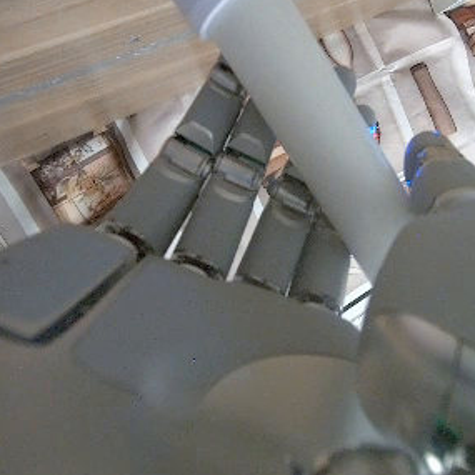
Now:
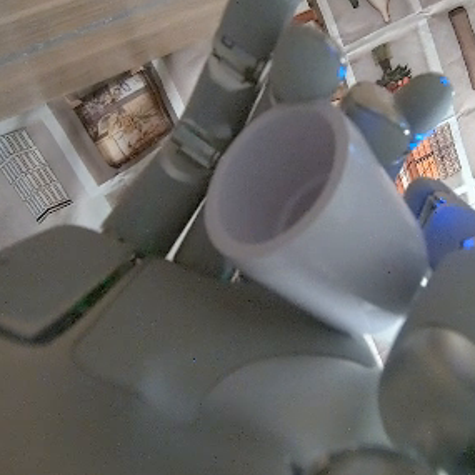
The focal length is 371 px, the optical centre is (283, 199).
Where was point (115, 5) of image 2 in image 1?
[62, 65]
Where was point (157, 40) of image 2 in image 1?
[121, 99]
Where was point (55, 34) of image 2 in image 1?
out of view
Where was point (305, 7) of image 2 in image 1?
hidden
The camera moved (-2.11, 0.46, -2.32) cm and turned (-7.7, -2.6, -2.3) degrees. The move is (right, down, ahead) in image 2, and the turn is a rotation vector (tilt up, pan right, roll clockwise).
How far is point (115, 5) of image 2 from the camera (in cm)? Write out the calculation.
Match in image 1: (62, 65)
Lens distortion: small, but non-square pixels can throw off triangulation
Depth: about 33.9 cm
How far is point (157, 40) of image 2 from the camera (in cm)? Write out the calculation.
Match in image 1: (121, 99)
Lens distortion: small, but non-square pixels can throw off triangulation
Depth: about 51.3 cm
